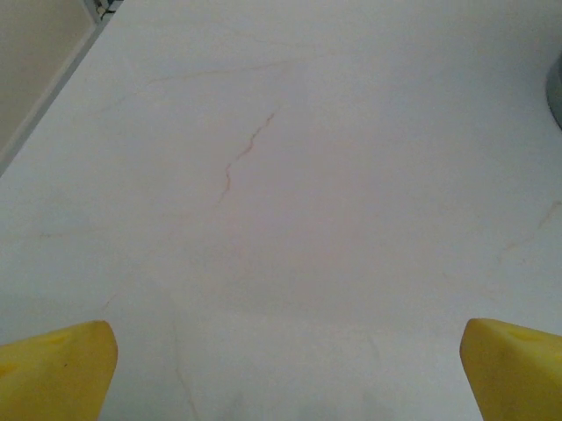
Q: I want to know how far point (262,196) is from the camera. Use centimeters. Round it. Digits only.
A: 24
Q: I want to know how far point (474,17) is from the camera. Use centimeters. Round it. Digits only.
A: 33
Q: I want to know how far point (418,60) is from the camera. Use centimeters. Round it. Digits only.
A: 31
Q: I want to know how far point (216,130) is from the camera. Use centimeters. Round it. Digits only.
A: 28
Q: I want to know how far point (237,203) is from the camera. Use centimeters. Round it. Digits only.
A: 24
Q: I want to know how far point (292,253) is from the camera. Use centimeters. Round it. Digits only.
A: 21
